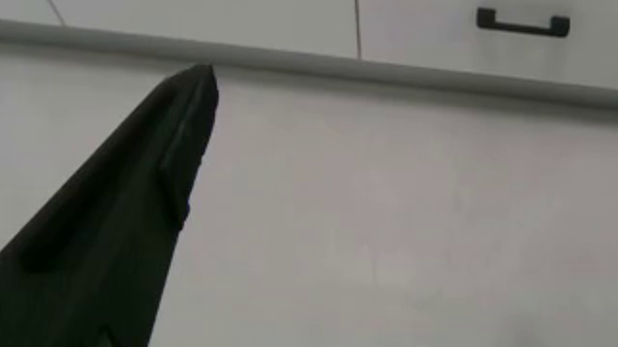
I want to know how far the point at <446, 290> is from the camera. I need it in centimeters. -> About 68.9 centimeters.
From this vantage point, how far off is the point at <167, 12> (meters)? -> I'd say 0.757 meters.
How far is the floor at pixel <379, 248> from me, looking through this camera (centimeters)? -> I'd estimate 72.4 centimeters.
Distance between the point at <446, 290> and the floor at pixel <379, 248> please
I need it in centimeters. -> Around 9.0 centimeters, point to point.
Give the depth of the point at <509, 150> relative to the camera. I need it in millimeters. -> Depth: 771 millimeters.
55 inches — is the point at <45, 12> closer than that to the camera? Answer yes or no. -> yes
